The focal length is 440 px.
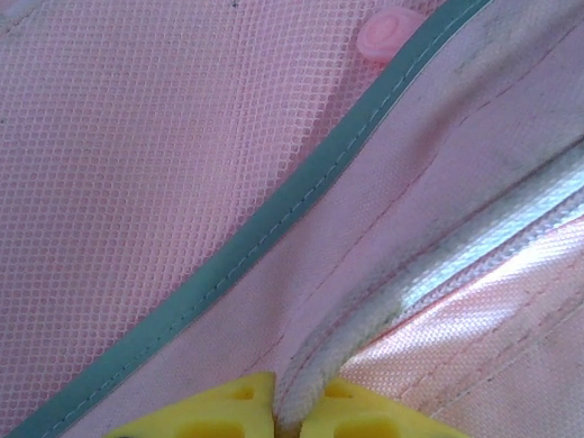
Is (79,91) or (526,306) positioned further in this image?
(79,91)

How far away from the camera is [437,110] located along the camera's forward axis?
9.7 centimetres

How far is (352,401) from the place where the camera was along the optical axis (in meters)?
0.075

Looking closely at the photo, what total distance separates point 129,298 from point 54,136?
49mm

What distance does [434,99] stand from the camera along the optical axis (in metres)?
0.099

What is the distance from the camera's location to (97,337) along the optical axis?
0.372 ft

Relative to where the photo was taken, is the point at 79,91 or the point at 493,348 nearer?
the point at 493,348

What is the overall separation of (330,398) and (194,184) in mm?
67

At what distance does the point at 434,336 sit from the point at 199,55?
95 millimetres

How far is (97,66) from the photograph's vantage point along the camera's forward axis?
122 mm

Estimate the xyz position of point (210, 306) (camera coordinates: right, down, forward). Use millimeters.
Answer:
(-21, 22, 112)

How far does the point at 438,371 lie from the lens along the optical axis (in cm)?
9.7

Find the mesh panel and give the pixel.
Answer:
[146, 184]

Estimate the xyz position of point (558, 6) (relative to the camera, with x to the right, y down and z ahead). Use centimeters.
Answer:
(5.5, -4.4, 9.2)

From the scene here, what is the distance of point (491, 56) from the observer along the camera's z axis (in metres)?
0.095

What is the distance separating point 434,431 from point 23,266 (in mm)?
108

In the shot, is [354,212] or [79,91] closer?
[354,212]

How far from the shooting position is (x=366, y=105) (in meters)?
0.112
